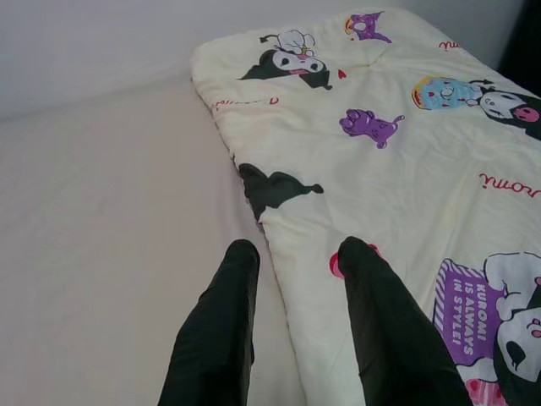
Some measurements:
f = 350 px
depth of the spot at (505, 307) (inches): 15
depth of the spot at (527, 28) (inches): 41
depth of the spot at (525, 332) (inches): 14
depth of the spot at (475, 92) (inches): 26
